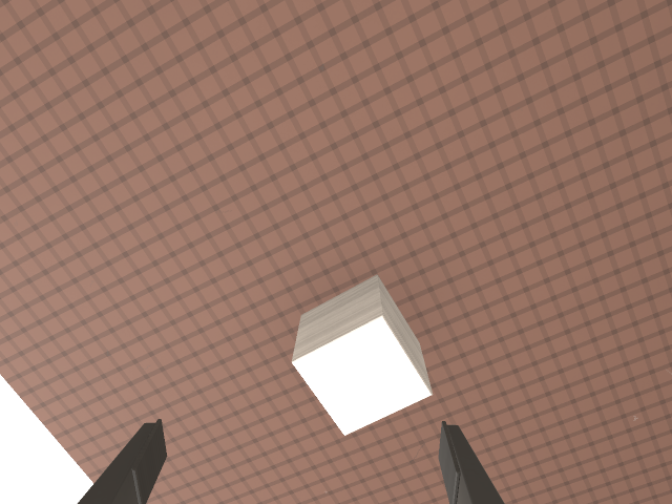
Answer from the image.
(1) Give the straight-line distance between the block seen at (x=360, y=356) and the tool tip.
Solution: Something like 0.074 m.
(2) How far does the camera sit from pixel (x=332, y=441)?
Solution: Roughly 0.272 m.
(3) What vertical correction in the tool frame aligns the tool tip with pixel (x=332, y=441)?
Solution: Nudge it 0.102 m down.
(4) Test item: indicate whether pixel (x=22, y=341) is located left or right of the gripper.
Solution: My answer: left.
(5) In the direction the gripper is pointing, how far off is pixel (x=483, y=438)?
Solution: Approximately 0.110 m.
